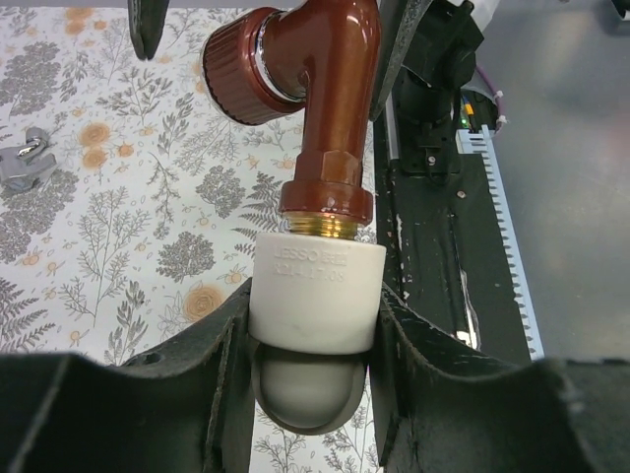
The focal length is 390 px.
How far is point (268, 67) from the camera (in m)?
0.126
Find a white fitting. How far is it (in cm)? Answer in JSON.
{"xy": [316, 285], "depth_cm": 9.5}
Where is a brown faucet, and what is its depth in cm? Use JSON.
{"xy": [274, 63], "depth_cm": 12.3}
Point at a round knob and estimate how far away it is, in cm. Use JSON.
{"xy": [237, 78], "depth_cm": 12.9}
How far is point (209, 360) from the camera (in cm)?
7.7
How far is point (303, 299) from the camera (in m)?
0.096
